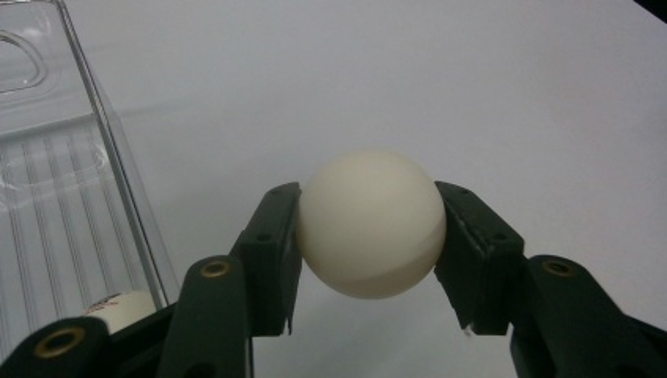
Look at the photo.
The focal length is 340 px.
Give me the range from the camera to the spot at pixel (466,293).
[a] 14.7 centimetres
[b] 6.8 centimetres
[b]
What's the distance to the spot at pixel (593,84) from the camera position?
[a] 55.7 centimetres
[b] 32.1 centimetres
[b]
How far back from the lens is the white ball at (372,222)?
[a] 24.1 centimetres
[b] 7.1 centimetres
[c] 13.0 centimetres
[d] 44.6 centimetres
[b]
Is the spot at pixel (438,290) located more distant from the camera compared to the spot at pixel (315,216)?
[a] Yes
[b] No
[a]
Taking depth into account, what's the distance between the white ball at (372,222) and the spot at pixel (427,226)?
1.2 centimetres
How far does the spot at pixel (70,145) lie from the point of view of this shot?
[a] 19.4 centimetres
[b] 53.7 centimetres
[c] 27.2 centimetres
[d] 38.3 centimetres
[a]
